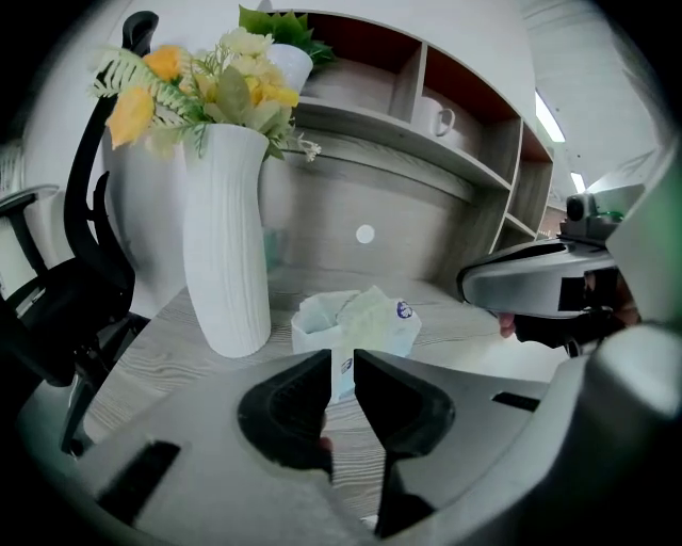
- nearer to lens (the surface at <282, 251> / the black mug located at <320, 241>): no black mug visible
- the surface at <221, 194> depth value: 0.101 metres
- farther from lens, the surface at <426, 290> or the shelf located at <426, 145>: the surface at <426, 290>
